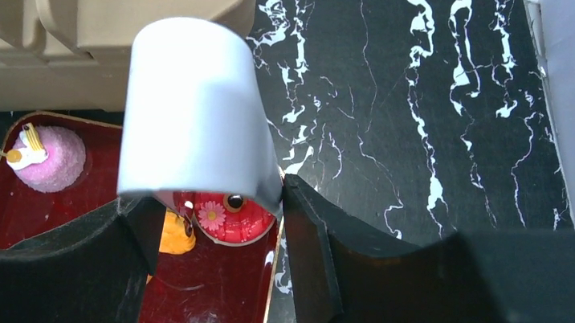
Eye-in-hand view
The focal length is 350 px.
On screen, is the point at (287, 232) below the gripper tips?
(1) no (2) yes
2
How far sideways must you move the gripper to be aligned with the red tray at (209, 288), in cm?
Left by 1.8 centimeters
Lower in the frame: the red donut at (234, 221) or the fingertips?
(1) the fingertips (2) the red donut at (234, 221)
2
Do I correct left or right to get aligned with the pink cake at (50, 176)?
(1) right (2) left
2
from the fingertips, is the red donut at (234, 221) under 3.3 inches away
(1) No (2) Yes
1
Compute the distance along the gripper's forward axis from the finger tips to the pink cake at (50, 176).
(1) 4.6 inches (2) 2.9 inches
2
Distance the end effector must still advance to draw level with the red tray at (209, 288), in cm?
0.5 centimeters
